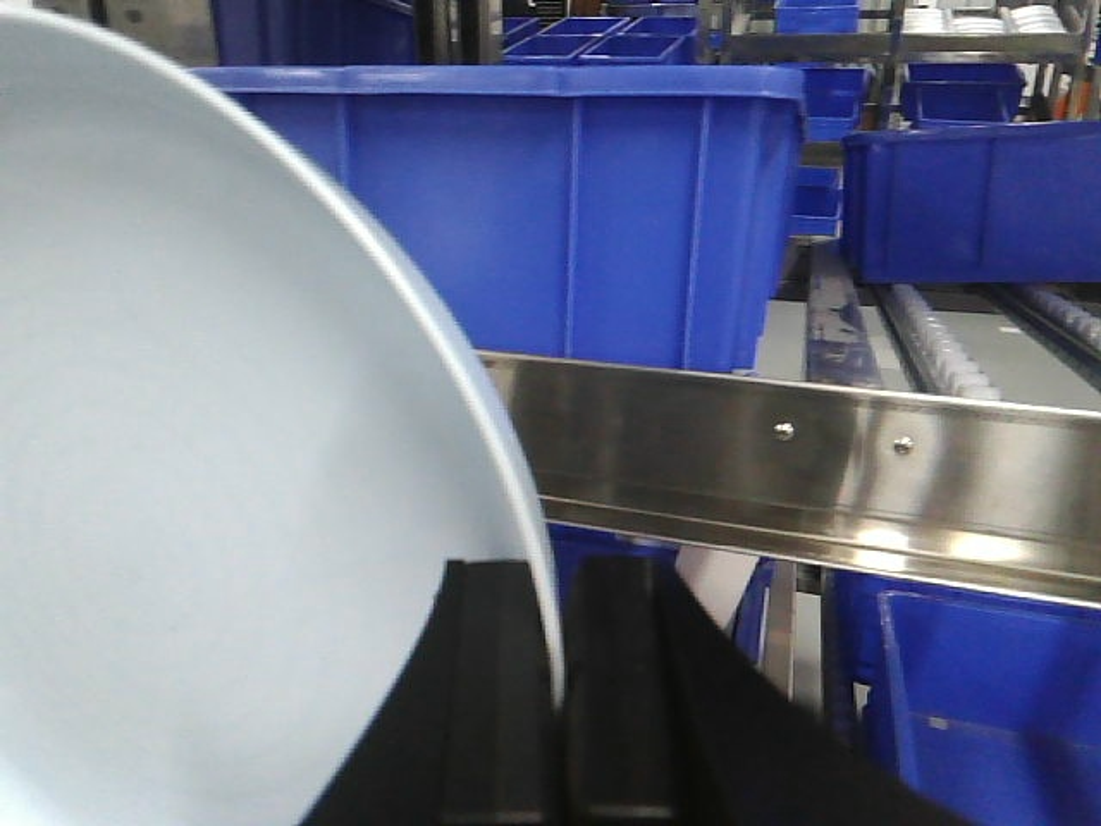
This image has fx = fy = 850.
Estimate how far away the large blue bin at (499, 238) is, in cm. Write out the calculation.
True size ≈ 14.7 cm
Opposite edges: (499, 66), (499, 350)
Size in the image = 350 - 66 = 284 px
Distance = focal length × true size / size in the image = 850 × 14.7 / 284 = 44.0 cm
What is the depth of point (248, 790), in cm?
15.3
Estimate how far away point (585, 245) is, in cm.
44.2
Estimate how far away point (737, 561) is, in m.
0.462
